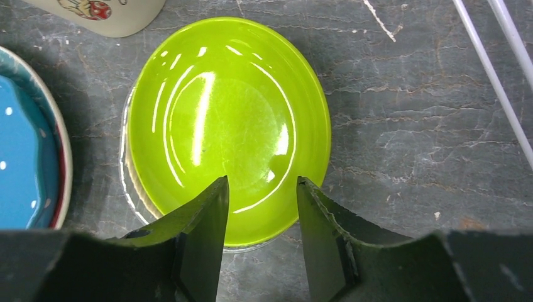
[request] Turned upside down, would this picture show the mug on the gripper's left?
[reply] No.
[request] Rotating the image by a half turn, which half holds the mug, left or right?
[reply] Right.
